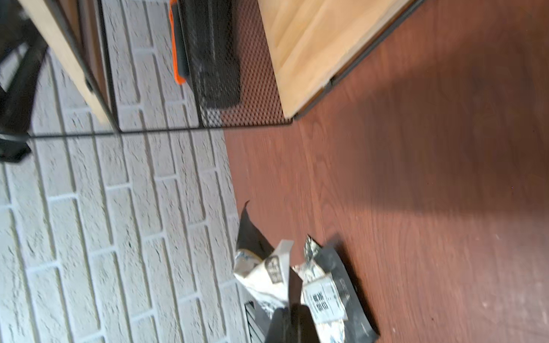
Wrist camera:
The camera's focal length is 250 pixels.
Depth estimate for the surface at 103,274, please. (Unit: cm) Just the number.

53.9

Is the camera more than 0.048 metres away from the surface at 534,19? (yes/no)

Yes

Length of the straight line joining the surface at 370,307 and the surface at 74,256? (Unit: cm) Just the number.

57.7

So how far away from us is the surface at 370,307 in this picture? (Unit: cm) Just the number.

19.6

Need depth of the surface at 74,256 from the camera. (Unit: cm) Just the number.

52.5

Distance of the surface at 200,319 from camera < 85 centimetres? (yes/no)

Yes

